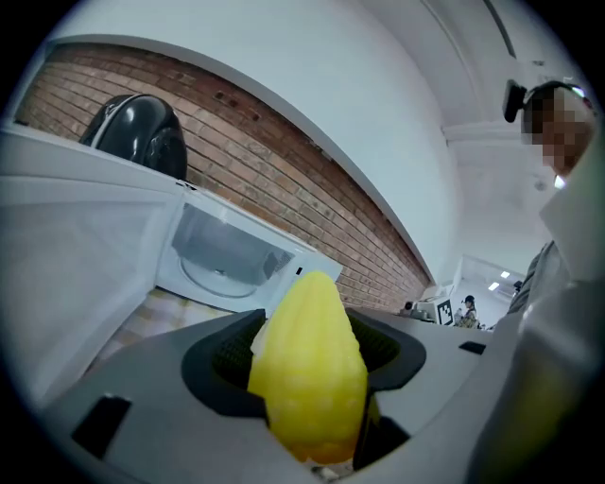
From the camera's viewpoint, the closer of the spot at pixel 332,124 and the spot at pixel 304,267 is the spot at pixel 304,267.
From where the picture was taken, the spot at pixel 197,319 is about 24.0 centimeters away.
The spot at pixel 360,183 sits 68.1 centimeters from the camera.
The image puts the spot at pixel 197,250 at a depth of 37.6 centimeters.
